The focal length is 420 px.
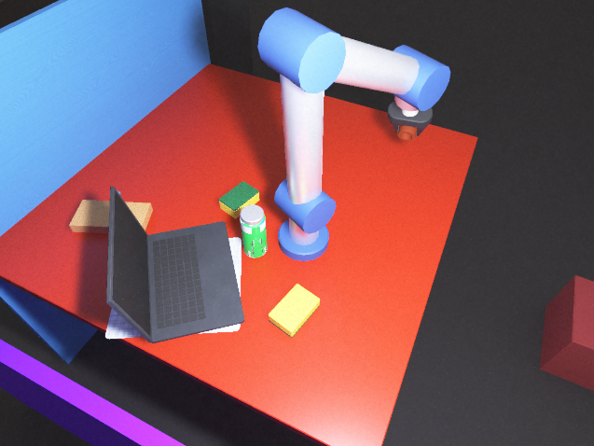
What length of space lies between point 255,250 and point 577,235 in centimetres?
175.4

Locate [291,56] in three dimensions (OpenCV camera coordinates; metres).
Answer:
(-0.009, -0.269, 0.681)

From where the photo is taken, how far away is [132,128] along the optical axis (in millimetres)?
1479

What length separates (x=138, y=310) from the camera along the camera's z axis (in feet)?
3.04

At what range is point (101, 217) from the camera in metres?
1.17

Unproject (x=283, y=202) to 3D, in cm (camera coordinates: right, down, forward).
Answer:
(-3.4, -4.9, 102.6)

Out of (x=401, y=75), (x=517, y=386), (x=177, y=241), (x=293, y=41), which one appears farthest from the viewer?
(x=517, y=386)

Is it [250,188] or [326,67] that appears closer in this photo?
[326,67]

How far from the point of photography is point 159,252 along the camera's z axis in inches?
43.90

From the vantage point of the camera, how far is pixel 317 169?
0.92m

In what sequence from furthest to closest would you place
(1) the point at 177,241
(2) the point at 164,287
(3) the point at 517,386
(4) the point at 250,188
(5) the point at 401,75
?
(3) the point at 517,386, (4) the point at 250,188, (1) the point at 177,241, (2) the point at 164,287, (5) the point at 401,75

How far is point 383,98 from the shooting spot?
2.79 meters

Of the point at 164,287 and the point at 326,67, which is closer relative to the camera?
the point at 326,67

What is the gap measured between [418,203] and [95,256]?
0.92 meters

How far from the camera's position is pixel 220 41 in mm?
2352

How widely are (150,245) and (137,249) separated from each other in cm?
9.4

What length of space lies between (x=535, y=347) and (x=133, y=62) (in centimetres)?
182.4

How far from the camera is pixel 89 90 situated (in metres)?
1.26

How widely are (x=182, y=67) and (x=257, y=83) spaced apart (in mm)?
294

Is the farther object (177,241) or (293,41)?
(177,241)

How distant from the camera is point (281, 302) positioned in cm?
100.0

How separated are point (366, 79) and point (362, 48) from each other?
58 mm

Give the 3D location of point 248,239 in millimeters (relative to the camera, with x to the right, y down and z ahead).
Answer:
(-122, 41, 1059)
